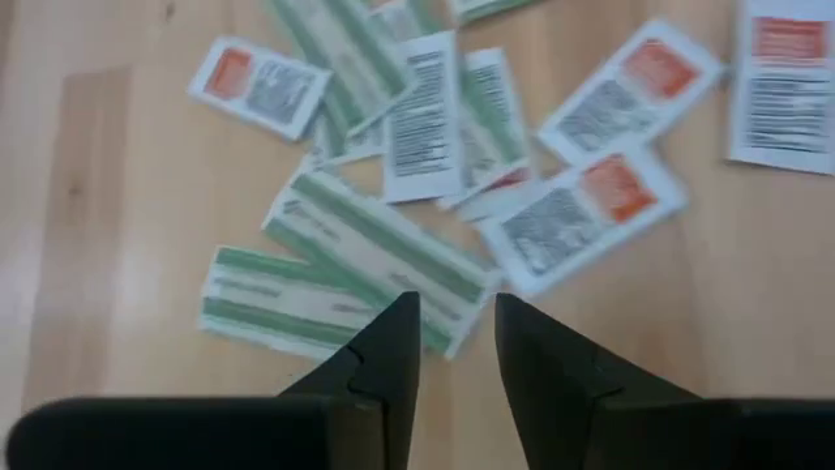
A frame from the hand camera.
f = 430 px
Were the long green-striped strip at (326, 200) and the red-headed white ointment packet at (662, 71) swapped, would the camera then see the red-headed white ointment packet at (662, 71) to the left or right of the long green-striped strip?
left
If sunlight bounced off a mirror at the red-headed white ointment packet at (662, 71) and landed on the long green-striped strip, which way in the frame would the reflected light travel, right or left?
left
